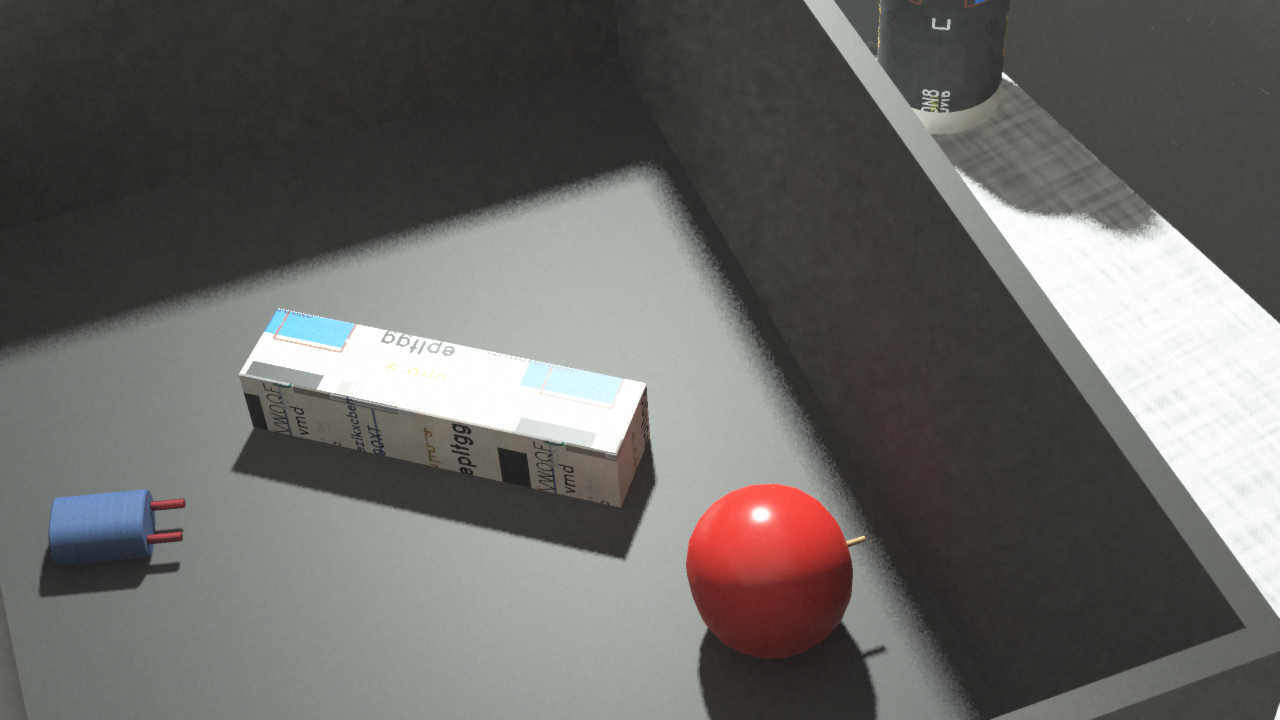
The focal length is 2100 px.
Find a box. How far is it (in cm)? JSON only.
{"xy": [448, 406], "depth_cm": 94.2}
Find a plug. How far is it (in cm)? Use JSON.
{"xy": [107, 527], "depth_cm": 92.6}
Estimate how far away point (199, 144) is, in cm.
109.8
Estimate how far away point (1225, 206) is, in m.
1.216
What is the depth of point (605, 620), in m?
0.905
